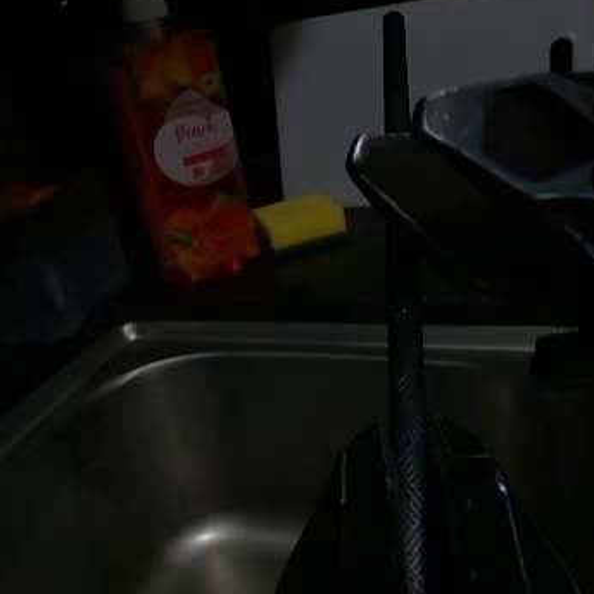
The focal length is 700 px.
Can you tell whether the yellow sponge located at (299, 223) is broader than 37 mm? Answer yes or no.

yes

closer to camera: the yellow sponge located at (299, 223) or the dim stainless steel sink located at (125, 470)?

the dim stainless steel sink

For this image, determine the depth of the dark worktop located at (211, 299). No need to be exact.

58 cm

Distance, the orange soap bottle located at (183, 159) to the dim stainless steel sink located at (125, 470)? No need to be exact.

25 cm

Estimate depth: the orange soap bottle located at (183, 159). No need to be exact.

56 cm

